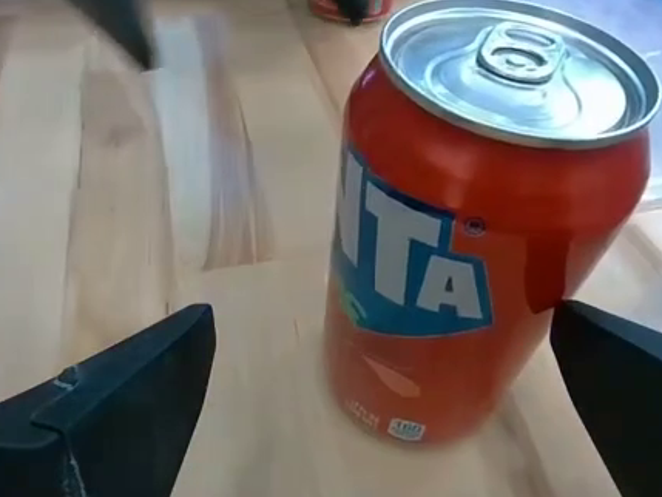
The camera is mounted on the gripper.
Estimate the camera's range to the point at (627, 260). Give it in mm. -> Its depth is about 228 millimetres.
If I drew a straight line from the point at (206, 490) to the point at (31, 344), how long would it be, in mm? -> It's about 84 millimetres.
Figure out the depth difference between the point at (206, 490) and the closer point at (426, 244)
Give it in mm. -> Close to 53 millimetres.
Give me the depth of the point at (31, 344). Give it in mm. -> It's roughly 181 millimetres from the lens.
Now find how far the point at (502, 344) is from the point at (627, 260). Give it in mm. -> It's about 147 millimetres.
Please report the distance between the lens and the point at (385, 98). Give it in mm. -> I'd say 98 millimetres.
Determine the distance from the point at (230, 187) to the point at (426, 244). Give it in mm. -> Looks like 161 millimetres.
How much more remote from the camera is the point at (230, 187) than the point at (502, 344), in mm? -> Looks like 125 millimetres.
